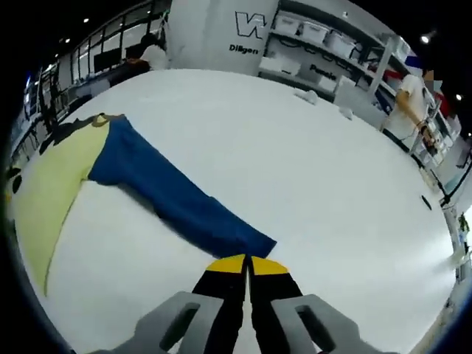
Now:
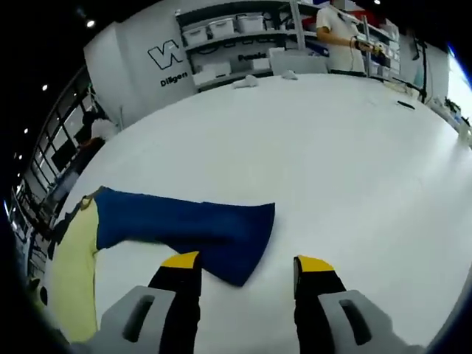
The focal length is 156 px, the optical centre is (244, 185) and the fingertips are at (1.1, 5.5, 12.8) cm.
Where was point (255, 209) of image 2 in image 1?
[257, 235]
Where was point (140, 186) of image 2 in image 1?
[158, 139]
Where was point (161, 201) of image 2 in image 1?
[173, 172]
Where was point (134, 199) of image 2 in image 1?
[149, 152]
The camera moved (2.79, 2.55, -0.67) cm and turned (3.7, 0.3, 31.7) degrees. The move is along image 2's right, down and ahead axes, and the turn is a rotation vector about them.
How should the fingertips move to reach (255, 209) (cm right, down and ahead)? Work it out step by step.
In image 1: (257, 235)
Lens distortion: small
Corrected for the turn = (257, 235) rotated by (-3.7, -0.3, -31.7) degrees = (284, 231)
Disparity in x = 284 − 255 = 29 px
Pixels from centre = 284 − 244 = 40 px
Depth = (focal length × move right − pixels from centre × move ahead) / disparity = (156 × 2.79 − 40 × (-0.67)) / 29 = (435.24 − (-26.8)) / 29 = 462.04 / 29 = 15.9 cm
Right of the camera = (x − centre x) × depth / focal length = (255 − 244) × 15.9 / 156 = 1.1 cm
Down from the camera = (y − centre y) × depth / focal length = (209 − 185) × 15.9 / 156 = 2.4 cm
From the fingertips = (right, down, depth) − fingertips = (1.1, 2.4, 15.9) − (1.1, 5.5, 12.8) = (0.0, -3.1, 3.1) cm
Would closing now pinch that exact spot? no
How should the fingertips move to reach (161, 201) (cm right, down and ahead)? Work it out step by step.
In image 1: (173, 172)
Lens distortion: small
Corrected for the turn = (173, 172) rotated by (-3.7, -0.3, -31.7) degrees = (178, 221)
Disparity in y = 221 − 201 = 20 px
Pixels from centre = 221 − 185 = 36 px
Depth = (focal length × move down − pixels from centre × move ahead) / disparity = (156 × 2.55 − 36 × (-0.67)) / 20 = (397.8 − (-24.12)) / 20 = 421.92 / 20 = 21.1 cm
Right of the camera ≈ -12.5 cm
Down from the camera ≈ 2.5 cm
From the fingertips = (right, down, depth) − fingertips = (-12.5, 2.5, 21.1) − (1.1, 5.5, 12.8) = (-13.6, -3.0, 8.3) cm
Would closing now pinch that exact spot? no
